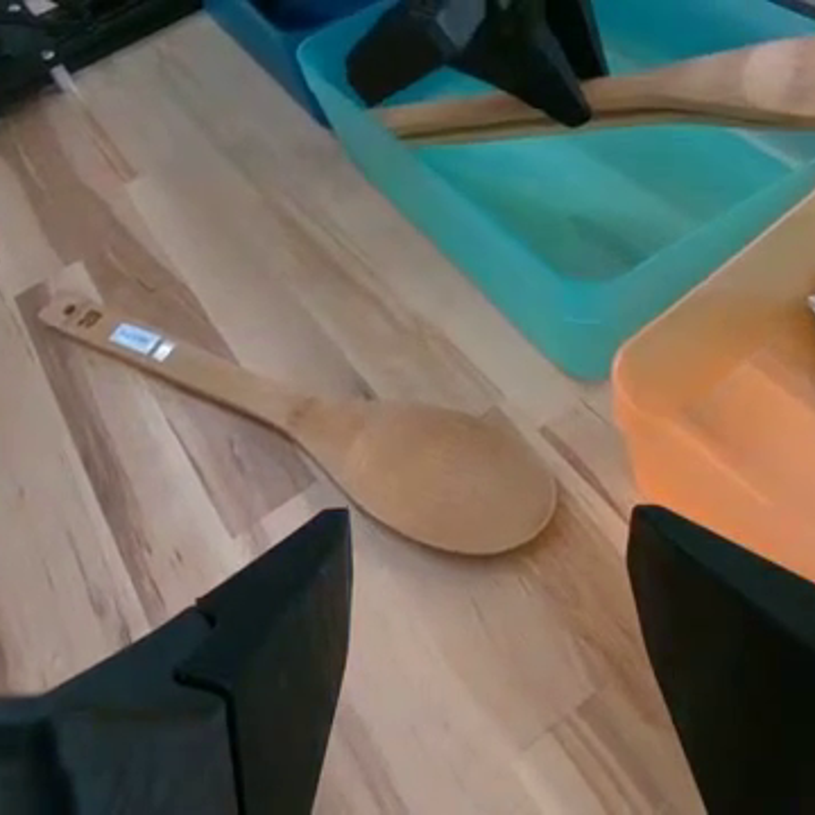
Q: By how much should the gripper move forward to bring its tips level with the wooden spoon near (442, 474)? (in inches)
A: 7.0in
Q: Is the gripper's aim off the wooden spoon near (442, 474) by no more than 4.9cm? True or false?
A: false
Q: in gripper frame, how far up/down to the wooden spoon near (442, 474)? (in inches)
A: down by 3.0in
